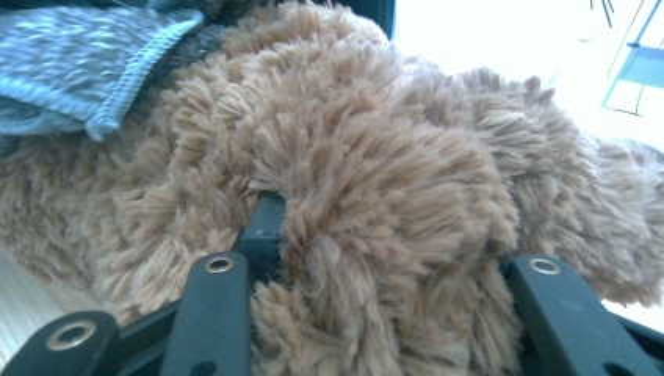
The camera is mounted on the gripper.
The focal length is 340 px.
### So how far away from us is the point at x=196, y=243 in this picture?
I'd say 9.0 centimetres.

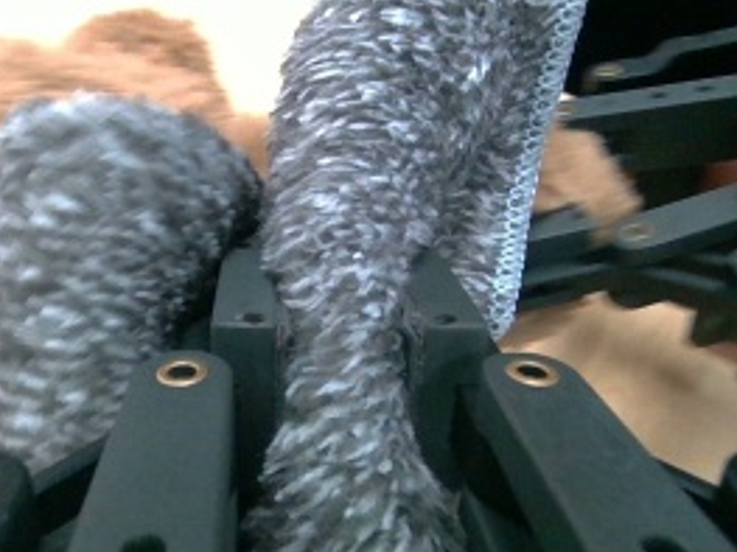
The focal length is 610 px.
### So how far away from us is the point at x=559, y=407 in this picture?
I'd say 7.3 centimetres.

